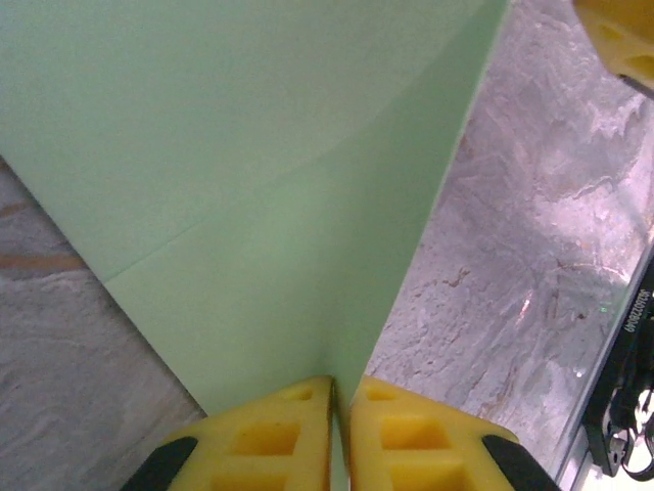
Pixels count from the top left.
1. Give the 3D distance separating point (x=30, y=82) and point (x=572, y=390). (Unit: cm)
27.8
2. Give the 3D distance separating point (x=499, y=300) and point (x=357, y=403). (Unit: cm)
11.3
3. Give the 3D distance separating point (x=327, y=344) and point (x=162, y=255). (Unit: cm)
4.7
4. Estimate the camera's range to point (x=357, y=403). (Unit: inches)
2.9
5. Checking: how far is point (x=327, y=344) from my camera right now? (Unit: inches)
4.1
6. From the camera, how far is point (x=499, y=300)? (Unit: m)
0.167
